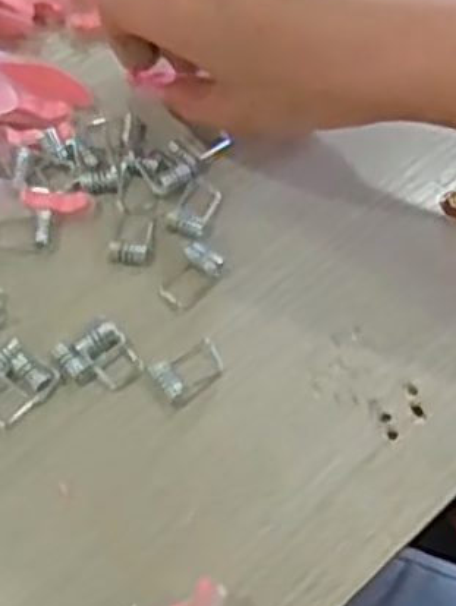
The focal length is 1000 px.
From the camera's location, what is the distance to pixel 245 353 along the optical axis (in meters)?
0.338

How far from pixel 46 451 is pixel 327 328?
101mm

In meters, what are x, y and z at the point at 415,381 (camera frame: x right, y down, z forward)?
(0.063, 0.026, 0.333)

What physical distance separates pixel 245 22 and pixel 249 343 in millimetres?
106

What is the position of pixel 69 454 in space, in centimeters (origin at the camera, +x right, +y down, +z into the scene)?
(-5.0, 4.8, 32.4)

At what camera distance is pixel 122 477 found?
1.050 ft

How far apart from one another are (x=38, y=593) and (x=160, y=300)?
103 mm

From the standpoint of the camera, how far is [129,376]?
335mm

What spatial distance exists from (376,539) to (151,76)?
19.4 centimetres

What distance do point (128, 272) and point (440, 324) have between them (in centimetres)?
11.1

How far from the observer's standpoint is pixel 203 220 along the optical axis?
0.360 meters

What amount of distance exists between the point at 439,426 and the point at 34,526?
0.133 metres

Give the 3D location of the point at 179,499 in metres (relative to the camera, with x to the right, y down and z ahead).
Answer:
(-0.015, 0.062, 0.317)

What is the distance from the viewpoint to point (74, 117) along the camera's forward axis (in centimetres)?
38.1

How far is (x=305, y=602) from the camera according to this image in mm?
303

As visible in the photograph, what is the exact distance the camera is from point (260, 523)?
31.3 cm

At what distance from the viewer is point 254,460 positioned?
322 millimetres

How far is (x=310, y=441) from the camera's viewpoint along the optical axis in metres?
0.325
